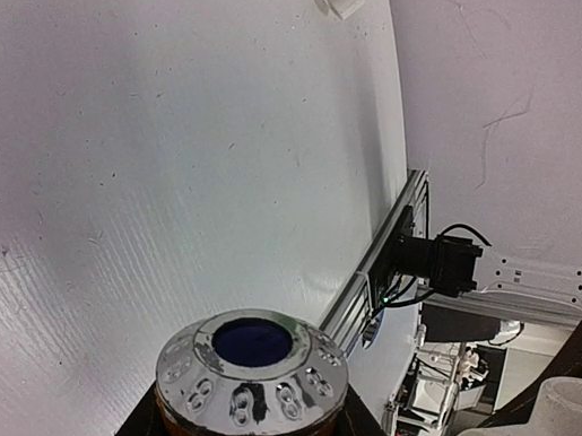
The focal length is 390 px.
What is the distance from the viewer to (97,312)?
18.8 cm

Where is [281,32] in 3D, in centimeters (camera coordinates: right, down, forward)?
(-0.5, -15.5, 29.7)

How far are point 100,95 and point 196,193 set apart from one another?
92 mm

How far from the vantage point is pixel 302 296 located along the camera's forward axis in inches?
15.39

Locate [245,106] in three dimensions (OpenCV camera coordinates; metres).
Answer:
(-0.033, -0.081, 0.272)

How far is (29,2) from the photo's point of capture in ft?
0.414

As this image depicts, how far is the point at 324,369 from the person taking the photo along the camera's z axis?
7.2 cm

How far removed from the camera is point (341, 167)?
43.1 cm

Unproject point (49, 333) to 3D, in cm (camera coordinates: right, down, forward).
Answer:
(-12.1, 6.1, 16.3)

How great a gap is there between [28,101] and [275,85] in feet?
0.655

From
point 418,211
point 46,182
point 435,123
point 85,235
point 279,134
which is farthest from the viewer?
point 418,211

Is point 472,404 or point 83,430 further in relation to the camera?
point 472,404

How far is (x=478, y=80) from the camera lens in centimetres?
55.8

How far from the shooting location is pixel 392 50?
0.550 m

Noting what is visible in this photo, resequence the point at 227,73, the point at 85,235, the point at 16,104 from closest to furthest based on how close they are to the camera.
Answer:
the point at 16,104, the point at 85,235, the point at 227,73

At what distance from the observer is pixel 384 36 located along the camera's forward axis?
1.686ft

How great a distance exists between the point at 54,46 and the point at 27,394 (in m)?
0.176

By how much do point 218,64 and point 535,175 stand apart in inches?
23.73

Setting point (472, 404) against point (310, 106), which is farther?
point (472, 404)

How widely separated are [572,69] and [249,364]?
25.71 inches

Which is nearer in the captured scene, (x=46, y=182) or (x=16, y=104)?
(x=16, y=104)

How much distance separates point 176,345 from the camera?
0.239 feet

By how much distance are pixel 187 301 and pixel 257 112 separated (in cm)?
14.8
